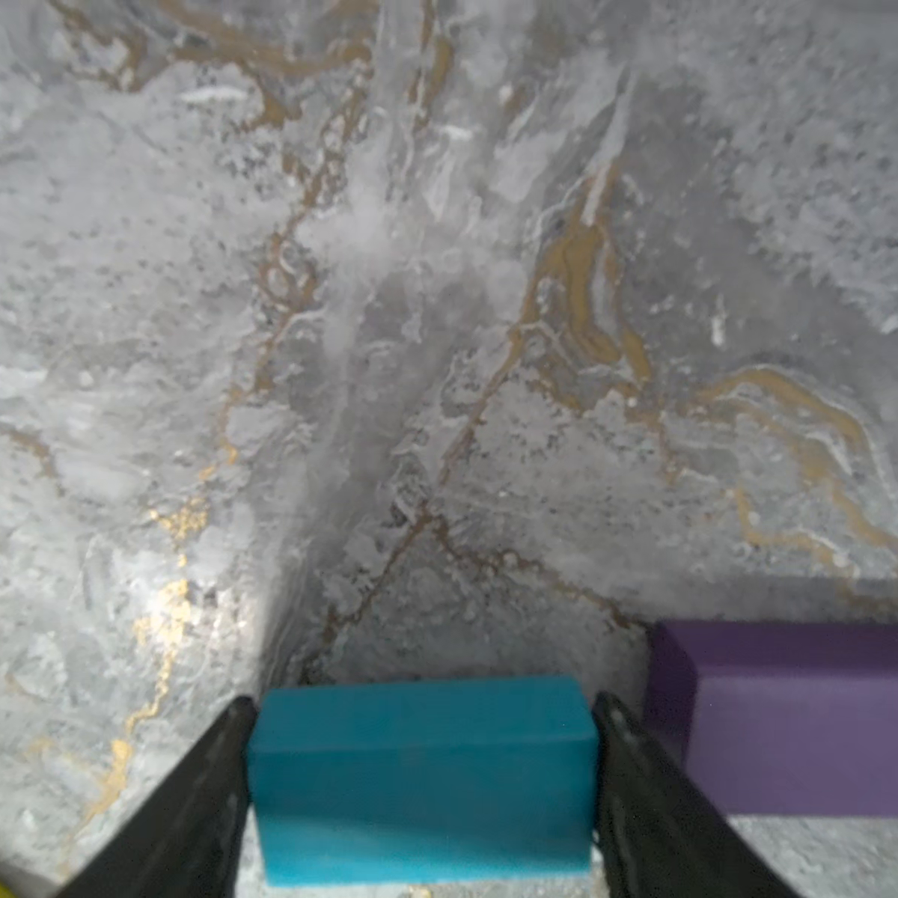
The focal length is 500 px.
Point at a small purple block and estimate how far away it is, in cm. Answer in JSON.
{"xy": [807, 718], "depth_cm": 9.1}
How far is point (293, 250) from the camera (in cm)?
8.7
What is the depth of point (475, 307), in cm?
9.0
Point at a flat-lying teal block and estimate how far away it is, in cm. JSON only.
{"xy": [408, 780], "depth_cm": 8.3}
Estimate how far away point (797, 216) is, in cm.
8.9
